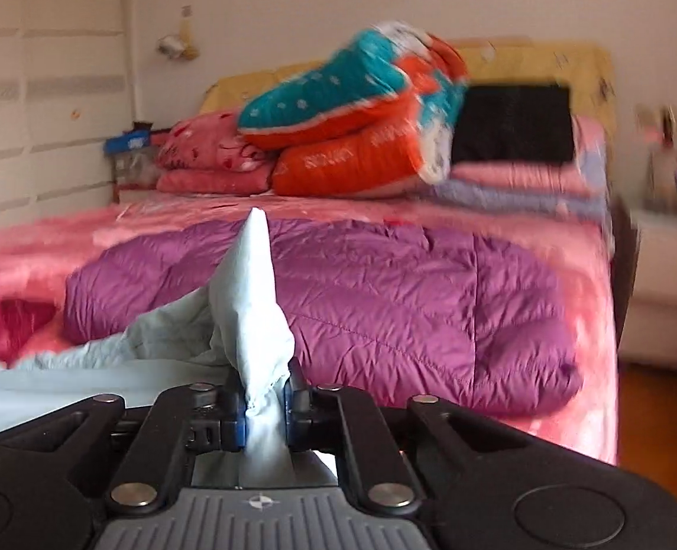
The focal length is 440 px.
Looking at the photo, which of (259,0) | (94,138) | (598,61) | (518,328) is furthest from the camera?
(94,138)

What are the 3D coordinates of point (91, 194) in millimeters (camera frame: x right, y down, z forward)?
(-1531, -505, 2436)

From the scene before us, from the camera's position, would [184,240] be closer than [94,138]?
Yes

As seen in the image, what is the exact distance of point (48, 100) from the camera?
2072mm

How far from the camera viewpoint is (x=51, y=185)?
7.187ft

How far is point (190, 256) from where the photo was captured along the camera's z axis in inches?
20.11

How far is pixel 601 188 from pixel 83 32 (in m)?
2.881

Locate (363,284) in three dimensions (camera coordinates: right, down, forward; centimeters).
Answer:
(2.4, 0.9, 42.3)

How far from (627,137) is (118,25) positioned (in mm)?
2973

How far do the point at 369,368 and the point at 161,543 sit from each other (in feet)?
1.022

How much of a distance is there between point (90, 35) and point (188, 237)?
102.97 inches

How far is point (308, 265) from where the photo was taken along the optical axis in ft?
1.504

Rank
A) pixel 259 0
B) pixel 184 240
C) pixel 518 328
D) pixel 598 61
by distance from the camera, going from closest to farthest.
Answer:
pixel 518 328 < pixel 184 240 < pixel 598 61 < pixel 259 0

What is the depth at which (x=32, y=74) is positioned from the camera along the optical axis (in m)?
1.946

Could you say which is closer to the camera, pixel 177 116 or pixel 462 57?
pixel 462 57

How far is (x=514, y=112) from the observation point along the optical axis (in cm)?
116.5

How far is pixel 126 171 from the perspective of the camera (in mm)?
2359

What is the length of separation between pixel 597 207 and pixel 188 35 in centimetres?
228.7

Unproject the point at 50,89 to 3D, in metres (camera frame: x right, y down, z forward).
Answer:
(-1.682, -1.125, 2.072)

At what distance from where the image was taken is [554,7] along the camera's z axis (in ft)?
4.213

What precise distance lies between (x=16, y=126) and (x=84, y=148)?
49.0 cm

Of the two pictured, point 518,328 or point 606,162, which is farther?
point 606,162

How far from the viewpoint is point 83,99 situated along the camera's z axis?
2.278m
